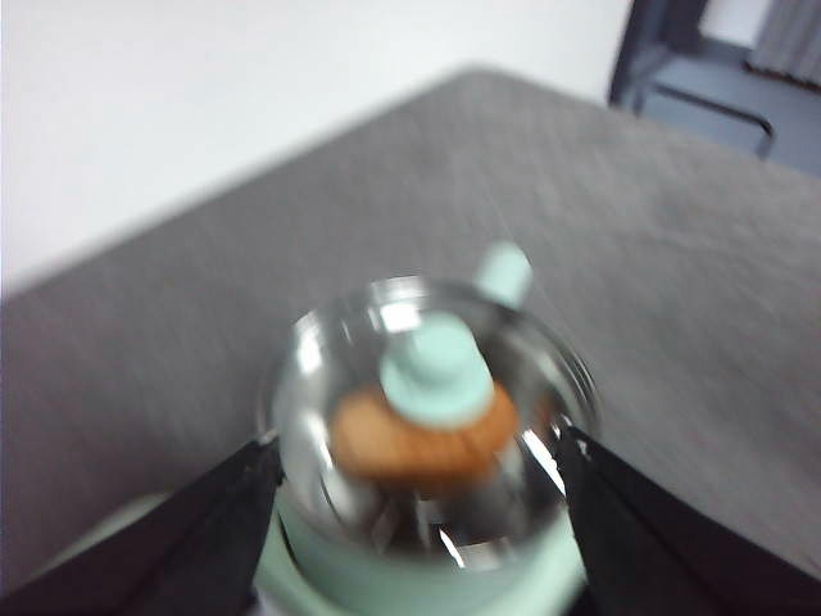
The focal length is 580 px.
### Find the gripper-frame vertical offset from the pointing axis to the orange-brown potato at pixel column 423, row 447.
Down: 3.2 inches.

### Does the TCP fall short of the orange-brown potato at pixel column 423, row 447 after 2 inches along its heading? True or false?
True.

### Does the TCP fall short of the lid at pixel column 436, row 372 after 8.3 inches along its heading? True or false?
False.

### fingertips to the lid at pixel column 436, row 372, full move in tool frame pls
Right: 0.2 inches, down: 1.5 inches and forward: 4.3 inches.

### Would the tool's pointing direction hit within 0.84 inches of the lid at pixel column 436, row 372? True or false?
False.

